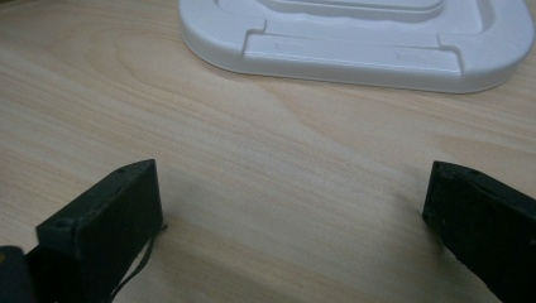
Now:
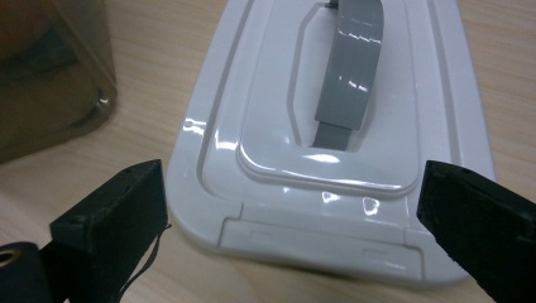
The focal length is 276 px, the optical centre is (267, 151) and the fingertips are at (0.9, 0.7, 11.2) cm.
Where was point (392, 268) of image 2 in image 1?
[429, 68]
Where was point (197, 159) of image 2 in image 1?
out of view
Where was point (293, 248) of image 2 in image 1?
[325, 53]
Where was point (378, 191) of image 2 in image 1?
[406, 10]
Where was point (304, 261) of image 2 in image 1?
[336, 68]
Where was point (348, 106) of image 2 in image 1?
out of view
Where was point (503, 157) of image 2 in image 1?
out of view
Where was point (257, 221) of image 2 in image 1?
[283, 35]
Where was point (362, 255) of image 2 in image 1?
[396, 59]
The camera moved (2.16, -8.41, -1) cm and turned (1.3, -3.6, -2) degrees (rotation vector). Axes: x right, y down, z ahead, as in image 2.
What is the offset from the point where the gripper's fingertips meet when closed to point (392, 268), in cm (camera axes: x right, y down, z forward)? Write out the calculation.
Same point in image 1: (429, 68)
Lens distortion: small
Without the rotation = (429, 68) rotated by (-1.3, 3.6, 2) degrees = (455, 78)
Shift in y = 78 − 268 = -190 px
Pixels from centre = 78 − 151 = -73 px
Depth = (focal length × move down − pixels from centre × move ahead) ÷ shift = (276 × (-8.41) − (-73) × (-1)) ÷ (-190) = (-2321.16 − 73) ÷ (-190) = -2394.16 ÷ (-190) = 12.6 cm
Right of the camera = (x − centre x) × depth ÷ focal length = (392 − 267) × 12.6 ÷ 276 = 5.7 cm
Down from the camera = (y − centre y) × depth ÷ focal length = (268 − 151) × 12.6 ÷ 276 = 5.3 cm
From the fingertips = (right, down, depth) − fingertips = (5.7, 5.3, 12.6) − (0.9, 0.7, 11.2) = (4.8, 4.6, 1.4) cm
Between the fingers? no
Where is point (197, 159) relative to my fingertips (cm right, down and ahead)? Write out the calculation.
Same point in image 1: out of view, so can't triangulate
Estimated depth ≈ 15.1 cm
Right of the camera = (x − centre x) × depth ÷ focal length = (197 − 267) × 15.1 ÷ 276 = -3.8 cm
Down from the camera = (y − centre y) × depth ÷ focal length = (159 − 151) × 15.1 ÷ 276 = 0.4 cm
From the fingertips = (right, down, depth) − fingertips = (-3.8, 0.4, 15.1) − (0.9, 0.7, 11.2) = (-4.7, -0.3, 3.9) cm
Between the fingers? no
